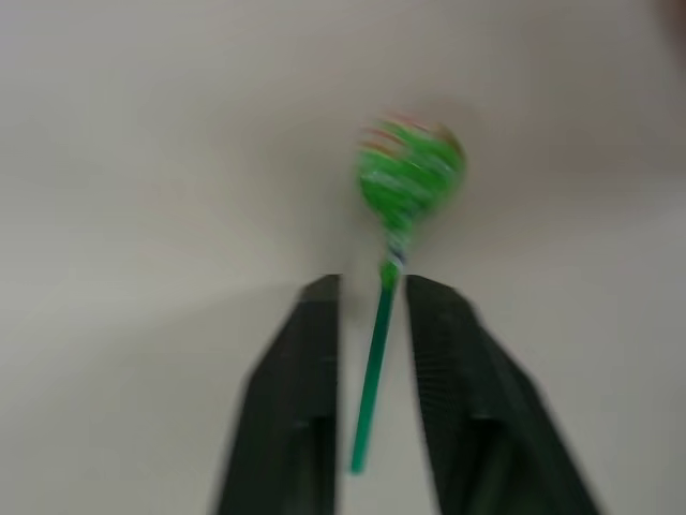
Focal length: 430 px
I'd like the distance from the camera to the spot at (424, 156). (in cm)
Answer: 9.2 cm
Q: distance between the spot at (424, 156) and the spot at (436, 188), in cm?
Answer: 0.8 cm
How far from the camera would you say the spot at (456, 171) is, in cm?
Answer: 10.0 cm
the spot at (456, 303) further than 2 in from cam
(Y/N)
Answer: Y
